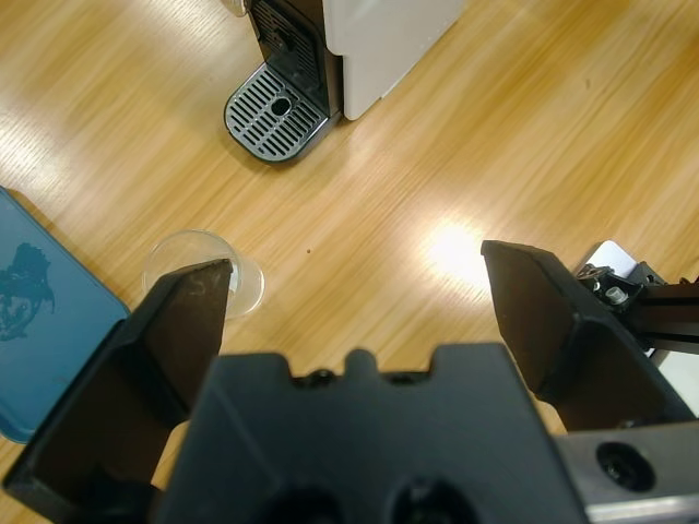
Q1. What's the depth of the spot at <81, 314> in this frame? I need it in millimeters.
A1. 313 millimeters

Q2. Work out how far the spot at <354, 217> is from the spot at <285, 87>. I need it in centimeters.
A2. 13.8 centimeters

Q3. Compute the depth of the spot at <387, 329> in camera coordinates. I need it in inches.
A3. 12.8 inches

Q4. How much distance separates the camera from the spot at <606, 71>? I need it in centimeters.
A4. 34.9 centimeters

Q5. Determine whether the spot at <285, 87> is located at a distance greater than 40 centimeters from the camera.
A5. no

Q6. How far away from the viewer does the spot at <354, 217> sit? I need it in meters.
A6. 0.330 meters

